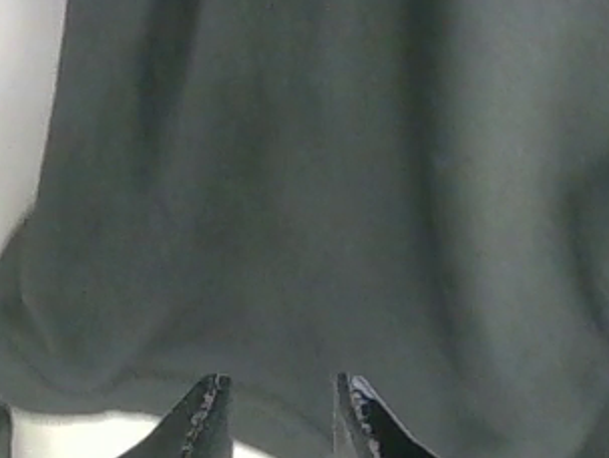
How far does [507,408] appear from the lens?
0.165 m

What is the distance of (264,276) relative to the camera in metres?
0.162

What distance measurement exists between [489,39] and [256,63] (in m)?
0.038

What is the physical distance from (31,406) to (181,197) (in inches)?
3.01

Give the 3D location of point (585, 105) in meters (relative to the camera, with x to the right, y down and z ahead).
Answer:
(0.046, -0.020, 0.131)

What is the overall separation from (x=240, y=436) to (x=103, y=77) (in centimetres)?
9.4

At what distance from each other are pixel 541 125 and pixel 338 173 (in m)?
0.036

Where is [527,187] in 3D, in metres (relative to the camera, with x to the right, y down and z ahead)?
(0.038, -0.007, 0.138)

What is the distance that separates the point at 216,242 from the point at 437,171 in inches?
1.84

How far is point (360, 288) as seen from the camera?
16.0cm

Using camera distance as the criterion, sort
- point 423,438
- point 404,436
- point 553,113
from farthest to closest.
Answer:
point 423,438
point 553,113
point 404,436

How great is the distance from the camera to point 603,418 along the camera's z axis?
16.9 centimetres

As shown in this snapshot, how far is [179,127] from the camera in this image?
14.4 centimetres

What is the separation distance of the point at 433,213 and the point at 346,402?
0.129ft

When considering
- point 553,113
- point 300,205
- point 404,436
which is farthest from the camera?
point 300,205

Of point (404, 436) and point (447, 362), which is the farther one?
point (447, 362)

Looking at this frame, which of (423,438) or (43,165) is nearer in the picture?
(43,165)

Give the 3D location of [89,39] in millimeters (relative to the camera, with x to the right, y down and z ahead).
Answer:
(-37, -32, 136)

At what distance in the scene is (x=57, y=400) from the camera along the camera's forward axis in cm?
18.3

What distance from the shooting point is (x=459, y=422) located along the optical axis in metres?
0.171

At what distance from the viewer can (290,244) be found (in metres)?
0.157

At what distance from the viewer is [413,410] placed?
0.173 meters

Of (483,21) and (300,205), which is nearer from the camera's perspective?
(483,21)
